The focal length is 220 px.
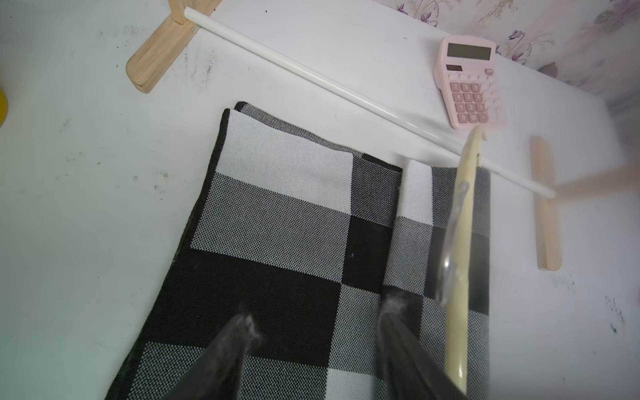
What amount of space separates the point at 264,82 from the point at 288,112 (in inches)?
2.07

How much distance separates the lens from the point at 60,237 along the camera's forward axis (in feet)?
0.67

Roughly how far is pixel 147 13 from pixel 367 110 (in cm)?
31.7

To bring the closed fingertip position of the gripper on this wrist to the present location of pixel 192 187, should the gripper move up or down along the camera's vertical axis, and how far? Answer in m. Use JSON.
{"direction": "up", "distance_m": 0.061}

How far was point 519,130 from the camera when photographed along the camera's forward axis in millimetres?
411

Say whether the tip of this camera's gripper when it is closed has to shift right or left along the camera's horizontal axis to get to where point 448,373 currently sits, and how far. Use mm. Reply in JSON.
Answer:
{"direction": "right", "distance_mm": 81}

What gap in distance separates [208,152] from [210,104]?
0.205ft

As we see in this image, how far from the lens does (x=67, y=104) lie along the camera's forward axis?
0.24 m

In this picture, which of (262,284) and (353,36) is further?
(353,36)

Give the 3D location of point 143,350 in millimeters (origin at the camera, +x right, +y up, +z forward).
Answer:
(-144, -120, 187)

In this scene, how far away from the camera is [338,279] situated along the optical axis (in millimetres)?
244

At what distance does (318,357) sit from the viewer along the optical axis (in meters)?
0.22

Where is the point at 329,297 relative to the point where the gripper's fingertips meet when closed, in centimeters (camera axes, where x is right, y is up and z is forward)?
(1.5, -4.8, 14.1)

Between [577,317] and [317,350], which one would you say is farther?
[577,317]

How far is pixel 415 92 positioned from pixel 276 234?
1.039ft

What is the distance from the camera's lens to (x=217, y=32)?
11.66 inches

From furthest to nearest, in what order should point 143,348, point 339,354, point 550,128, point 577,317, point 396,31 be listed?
point 550,128 > point 396,31 > point 577,317 > point 339,354 > point 143,348

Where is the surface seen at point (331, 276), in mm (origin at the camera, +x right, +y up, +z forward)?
(17, -80, 244)

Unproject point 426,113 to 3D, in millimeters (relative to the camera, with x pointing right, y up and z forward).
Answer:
(180, 129, 365)

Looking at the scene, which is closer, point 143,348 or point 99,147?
point 143,348

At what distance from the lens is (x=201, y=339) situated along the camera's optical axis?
0.20 m

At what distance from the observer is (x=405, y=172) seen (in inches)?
12.00

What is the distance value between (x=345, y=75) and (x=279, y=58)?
0.10 meters

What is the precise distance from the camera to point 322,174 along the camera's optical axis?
27.6 cm

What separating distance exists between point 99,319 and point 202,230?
0.11m

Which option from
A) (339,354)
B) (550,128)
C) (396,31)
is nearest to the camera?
(339,354)

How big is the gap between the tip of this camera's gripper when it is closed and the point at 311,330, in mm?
148
